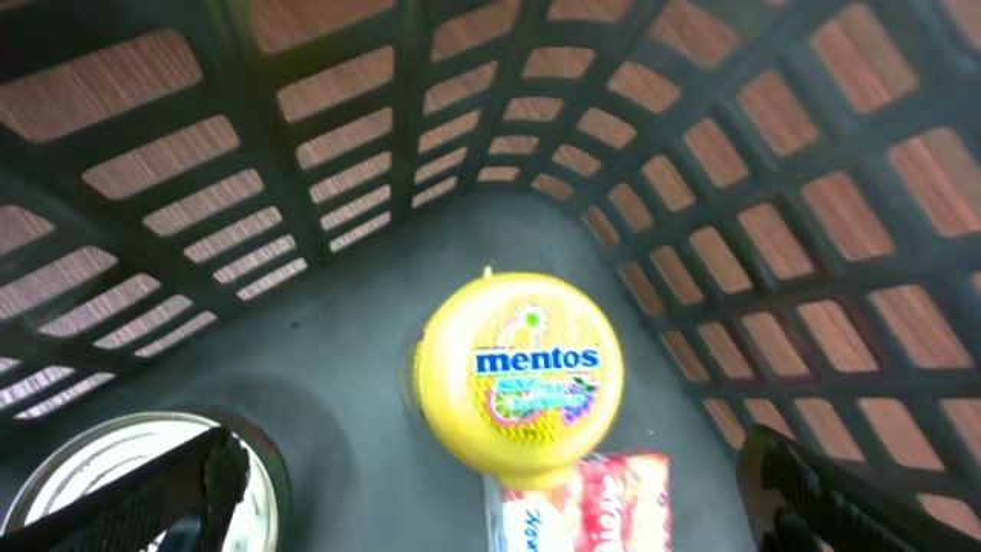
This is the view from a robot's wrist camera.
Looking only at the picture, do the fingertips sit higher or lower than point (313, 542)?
Higher

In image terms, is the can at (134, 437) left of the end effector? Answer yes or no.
Yes

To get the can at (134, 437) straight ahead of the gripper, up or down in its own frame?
down

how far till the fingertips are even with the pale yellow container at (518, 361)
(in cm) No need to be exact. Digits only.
3

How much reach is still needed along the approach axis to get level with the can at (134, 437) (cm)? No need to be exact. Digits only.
5

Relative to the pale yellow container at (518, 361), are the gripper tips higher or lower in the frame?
Lower

